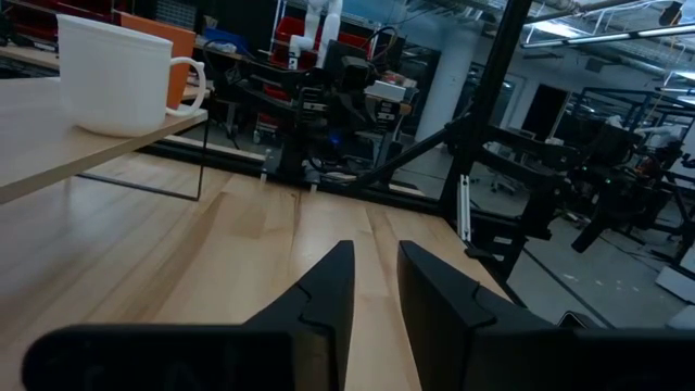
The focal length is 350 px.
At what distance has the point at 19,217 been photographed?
0.403 metres

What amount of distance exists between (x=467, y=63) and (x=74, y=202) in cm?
519.0

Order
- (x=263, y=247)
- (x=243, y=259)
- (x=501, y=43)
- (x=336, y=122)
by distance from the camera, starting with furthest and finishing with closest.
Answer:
(x=501, y=43)
(x=336, y=122)
(x=263, y=247)
(x=243, y=259)

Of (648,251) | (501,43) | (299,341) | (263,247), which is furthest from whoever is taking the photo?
(648,251)

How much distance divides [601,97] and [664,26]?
3.163 ft

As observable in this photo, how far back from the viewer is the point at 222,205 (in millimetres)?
576

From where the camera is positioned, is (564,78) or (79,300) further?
(564,78)

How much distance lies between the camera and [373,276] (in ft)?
1.607

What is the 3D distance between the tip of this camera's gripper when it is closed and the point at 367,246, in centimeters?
46.9

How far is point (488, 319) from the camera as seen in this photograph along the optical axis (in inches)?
2.39

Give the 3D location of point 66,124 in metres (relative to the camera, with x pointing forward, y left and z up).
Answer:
(0.317, 0.258, 0.068)

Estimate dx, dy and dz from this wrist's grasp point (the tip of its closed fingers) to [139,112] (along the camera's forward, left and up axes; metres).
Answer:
(0.209, 0.203, 0.098)

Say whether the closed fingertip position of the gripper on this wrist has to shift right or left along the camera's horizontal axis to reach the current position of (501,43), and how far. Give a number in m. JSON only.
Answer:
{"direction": "right", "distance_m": 0.287}

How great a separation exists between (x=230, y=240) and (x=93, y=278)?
164 millimetres

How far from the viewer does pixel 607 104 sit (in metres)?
4.452

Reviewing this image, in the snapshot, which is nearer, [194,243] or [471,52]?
[194,243]

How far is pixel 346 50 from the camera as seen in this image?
0.644 m

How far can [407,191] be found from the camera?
2.824 feet

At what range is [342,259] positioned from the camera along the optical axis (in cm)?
9.0

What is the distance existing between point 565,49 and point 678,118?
1.503 meters

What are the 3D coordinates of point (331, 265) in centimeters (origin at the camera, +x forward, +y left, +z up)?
(8.6, 0.4, -1.6)

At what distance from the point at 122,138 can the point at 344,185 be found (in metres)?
0.498

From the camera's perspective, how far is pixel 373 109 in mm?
607

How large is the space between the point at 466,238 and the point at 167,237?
54.7 centimetres

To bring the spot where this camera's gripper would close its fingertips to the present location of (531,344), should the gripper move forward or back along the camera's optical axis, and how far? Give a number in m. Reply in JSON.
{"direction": "back", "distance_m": 0.065}

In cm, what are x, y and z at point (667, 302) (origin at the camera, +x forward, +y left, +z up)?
(275.5, -251.2, -81.9)

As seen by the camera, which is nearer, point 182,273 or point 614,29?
point 182,273
